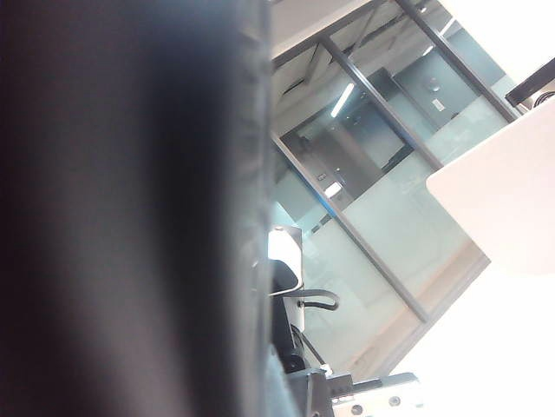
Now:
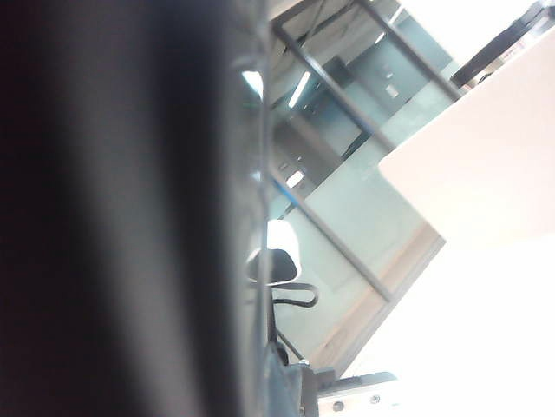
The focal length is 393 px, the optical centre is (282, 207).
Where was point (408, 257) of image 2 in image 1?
[447, 276]
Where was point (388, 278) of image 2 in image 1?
[426, 297]
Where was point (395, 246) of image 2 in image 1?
[434, 264]
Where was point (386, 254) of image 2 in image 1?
[424, 272]
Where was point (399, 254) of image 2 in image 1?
[438, 272]
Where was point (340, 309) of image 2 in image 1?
[373, 324]
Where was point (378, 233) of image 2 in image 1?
[417, 249]
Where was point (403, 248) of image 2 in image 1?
[442, 266]
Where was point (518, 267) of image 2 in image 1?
out of view
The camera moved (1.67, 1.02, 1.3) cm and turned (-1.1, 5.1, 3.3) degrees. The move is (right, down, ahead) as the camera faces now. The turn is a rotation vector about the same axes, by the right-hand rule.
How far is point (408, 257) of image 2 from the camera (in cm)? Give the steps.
Match in image 1: (447, 276)
Lens distortion: small
Corrected for the turn = (447, 276) rotated by (1.1, -5.1, -3.3) degrees = (410, 258)
Shift in x = 410 − 408 = 2 px, too small to triangulate
Depth ≈ 321.1 cm
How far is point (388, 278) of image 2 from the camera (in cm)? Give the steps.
Match in image 1: (426, 297)
Lens distortion: small
Corrected for the turn = (426, 297) rotated by (1.1, -5.1, -3.3) degrees = (392, 280)
Shift in x = 392 − 388 = 4 px, too small to triangulate
Depth ≈ 313.5 cm
